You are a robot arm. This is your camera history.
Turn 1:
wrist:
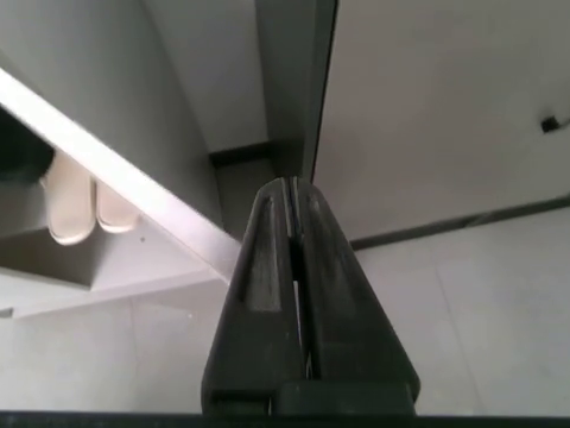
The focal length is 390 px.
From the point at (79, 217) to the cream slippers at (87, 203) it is twenty-six millimetres.
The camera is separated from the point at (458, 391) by nine hundred seventy-five millimetres.
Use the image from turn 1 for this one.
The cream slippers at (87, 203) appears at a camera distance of five hundred ninety-nine millimetres.
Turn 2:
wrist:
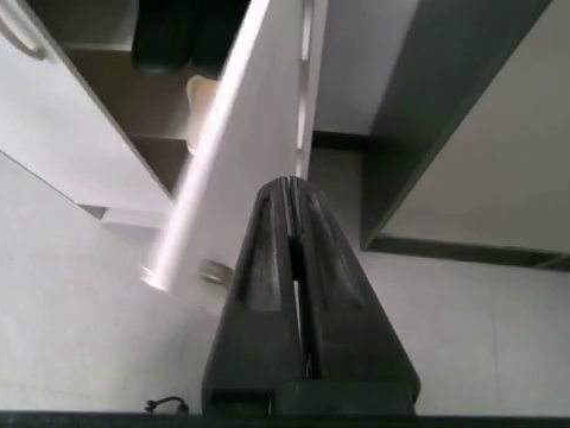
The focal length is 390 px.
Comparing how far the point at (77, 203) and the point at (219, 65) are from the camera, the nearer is the point at (219, 65).
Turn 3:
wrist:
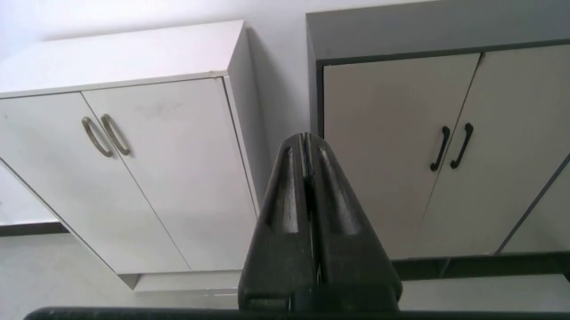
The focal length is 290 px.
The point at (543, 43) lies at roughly four hundred seventy-nine millimetres from the camera.
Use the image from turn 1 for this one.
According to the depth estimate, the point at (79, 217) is five hundred ninety-four millimetres from the camera.
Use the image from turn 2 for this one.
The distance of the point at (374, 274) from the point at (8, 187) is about one thousand twenty-five millimetres.
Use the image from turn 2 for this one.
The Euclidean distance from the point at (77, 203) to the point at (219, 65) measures seven hundred nine millimetres.
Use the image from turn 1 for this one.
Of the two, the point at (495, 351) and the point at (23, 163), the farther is the point at (495, 351).
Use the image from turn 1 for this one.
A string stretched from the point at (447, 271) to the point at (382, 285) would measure one hundred seventy-three millimetres.
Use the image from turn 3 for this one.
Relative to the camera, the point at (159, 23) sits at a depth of six hundred forty-six millimetres.
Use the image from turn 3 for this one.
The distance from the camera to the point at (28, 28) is six hundred fifty millimetres.
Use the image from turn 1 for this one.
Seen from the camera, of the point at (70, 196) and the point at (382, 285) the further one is the point at (382, 285).
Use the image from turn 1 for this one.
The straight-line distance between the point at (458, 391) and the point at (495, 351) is one hundred thirty-four millimetres.
